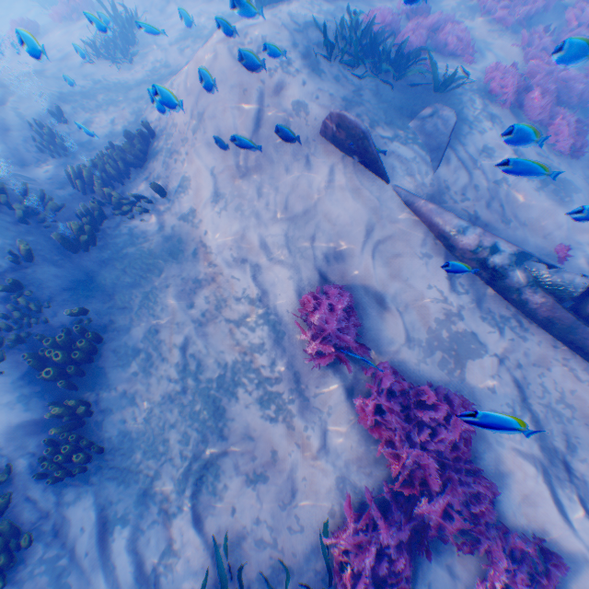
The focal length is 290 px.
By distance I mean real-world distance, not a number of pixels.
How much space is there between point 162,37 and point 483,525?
31.9 ft

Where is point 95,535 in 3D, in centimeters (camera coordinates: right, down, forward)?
(-345, 417, 510)

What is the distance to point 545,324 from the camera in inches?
225

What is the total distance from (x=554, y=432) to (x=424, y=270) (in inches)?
142

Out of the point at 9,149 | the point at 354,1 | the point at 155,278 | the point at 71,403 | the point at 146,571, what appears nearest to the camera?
the point at 146,571

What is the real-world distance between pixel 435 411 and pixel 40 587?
22.8 ft

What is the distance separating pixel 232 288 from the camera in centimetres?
623

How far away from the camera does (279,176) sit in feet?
22.0

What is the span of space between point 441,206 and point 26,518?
32.3 ft

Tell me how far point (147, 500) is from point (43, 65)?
53.6 feet

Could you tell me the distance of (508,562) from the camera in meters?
4.28

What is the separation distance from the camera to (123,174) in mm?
8453

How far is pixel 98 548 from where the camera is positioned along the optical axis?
5016mm

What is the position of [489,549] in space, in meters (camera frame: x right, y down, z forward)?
(2.96, 3.89, 4.48)

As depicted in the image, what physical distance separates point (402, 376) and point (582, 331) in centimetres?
337

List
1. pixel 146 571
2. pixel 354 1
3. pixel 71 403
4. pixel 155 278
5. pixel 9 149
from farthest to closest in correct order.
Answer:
pixel 354 1 → pixel 9 149 → pixel 155 278 → pixel 71 403 → pixel 146 571

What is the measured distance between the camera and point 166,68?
11.5m

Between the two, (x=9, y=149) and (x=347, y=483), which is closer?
(x=347, y=483)

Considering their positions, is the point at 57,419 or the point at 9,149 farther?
the point at 9,149

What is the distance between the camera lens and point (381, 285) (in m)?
6.00

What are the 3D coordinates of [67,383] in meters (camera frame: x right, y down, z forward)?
(-4.31, 1.69, 5.59)

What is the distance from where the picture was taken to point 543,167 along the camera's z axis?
12.0 feet

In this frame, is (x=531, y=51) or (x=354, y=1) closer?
(x=531, y=51)
